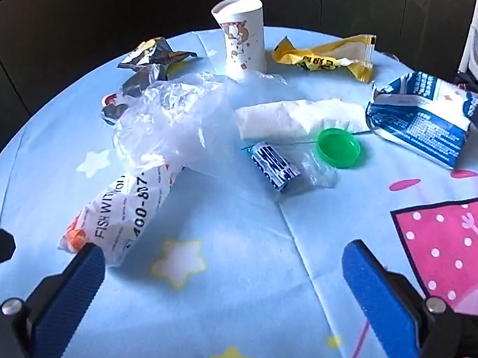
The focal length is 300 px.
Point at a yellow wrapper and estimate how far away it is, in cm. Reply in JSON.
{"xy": [325, 58], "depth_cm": 28.4}
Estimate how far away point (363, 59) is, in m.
0.301
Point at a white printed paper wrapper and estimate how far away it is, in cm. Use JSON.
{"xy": [124, 211], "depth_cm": 18.3}
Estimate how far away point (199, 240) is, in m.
0.199
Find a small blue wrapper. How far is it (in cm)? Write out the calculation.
Location: (274, 168)
Edge pixels: (253, 144), (289, 182)
Size in the image = sqrt((289 - 253)**2 + (182 - 144)**2) = 52 px
Physical size ~ 4.0 cm
Depth = focal length * physical size / size in the image = 300 * 4.0 / 52 = 23.1 cm
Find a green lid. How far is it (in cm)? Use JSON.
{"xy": [339, 148], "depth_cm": 23.3}
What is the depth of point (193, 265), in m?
0.186
